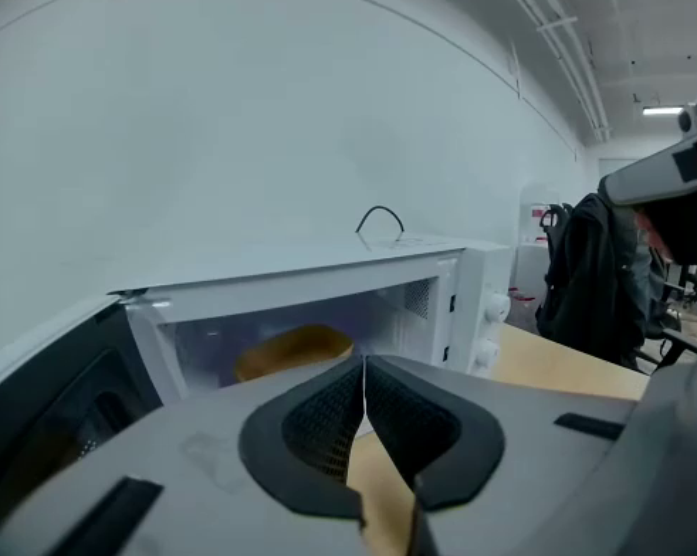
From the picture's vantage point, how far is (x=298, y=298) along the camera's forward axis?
0.563 ft

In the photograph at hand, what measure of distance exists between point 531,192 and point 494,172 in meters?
0.479

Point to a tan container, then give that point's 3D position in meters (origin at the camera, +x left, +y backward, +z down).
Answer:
[293, 348], at (0.090, -0.343, 0.116)

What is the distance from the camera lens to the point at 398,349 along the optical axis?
329 mm

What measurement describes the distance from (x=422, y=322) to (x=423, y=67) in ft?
3.824

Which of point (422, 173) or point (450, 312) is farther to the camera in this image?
point (422, 173)

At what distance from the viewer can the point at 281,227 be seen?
657mm

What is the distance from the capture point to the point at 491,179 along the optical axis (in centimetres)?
107.5

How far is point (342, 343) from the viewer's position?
0.329m

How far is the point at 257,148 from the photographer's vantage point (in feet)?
1.818

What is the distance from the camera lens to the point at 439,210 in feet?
3.071

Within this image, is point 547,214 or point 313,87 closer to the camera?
point 313,87

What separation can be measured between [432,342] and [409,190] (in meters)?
0.747

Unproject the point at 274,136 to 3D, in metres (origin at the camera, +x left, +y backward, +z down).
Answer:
(0.236, -0.565, -0.435)

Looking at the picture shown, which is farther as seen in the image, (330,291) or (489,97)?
(489,97)

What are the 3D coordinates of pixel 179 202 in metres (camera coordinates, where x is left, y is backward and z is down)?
(0.487, -0.501, -0.204)

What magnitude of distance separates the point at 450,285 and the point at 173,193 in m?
0.712

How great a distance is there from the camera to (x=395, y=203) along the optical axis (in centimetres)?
82.2
